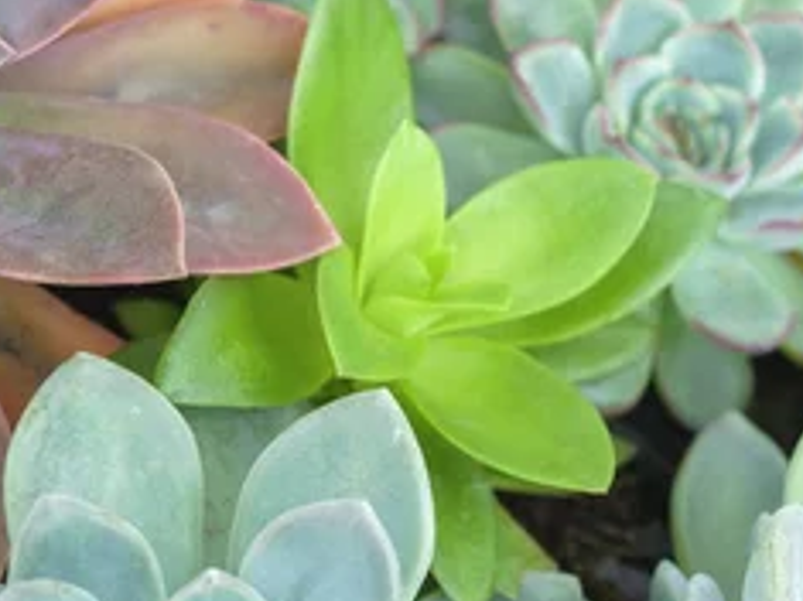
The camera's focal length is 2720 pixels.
- Tell me the distance from the viewpoint to the pale green succulent seen at (702, 121). Tell me briefly.
- Approximately 469 millimetres.
- Let me know whether the spot at (223, 32) is farther from the camera than 800 millimetres.
- No
- How far away from the viewer does the echeveria rosette seen at (439, 291) sit? Tell me briefly.
- I'd say 405 millimetres.
- what is distance of the purple-tinged leaf seen at (196, 165) to the camera
Tell me briefly.
- Somewhere near 399 millimetres.
- depth of the spot at (367, 418)
Tell me briefly.
- Around 369 millimetres.
- Tell me the distance between the echeveria rosette seen at (439, 291) and the purple-tinged leaf seen at (196, 165). Tell me briefly.
- approx 41 millimetres
